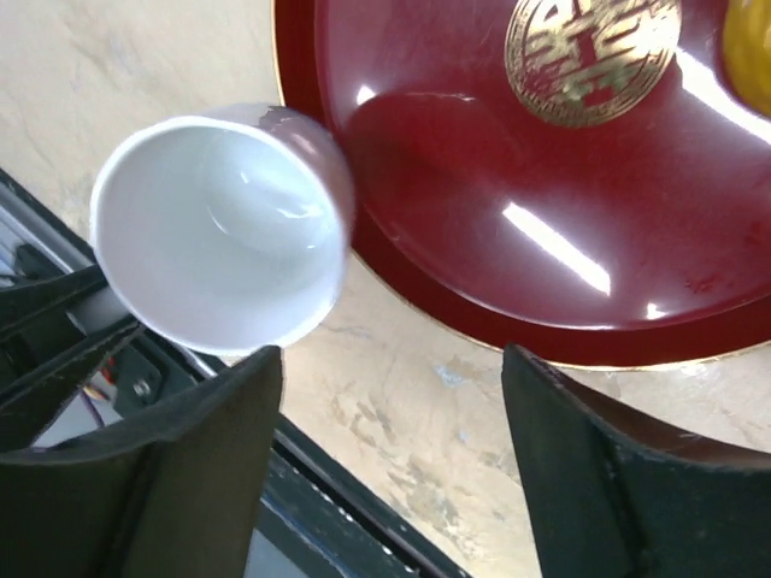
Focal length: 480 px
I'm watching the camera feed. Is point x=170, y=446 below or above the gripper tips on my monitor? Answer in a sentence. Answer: Point x=170, y=446 appears below the gripper tips in the picture.
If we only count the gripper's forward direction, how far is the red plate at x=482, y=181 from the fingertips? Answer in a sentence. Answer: Moving straight along its axis, the tool tip reaches the level of the red plate at x=482, y=181 after 123 mm.
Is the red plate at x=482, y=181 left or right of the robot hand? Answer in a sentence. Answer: The red plate at x=482, y=181 is positioned to the gripper's right.
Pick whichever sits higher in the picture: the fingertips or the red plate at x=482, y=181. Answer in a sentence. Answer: In the picture, the red plate at x=482, y=181 appears higher than the fingertips.
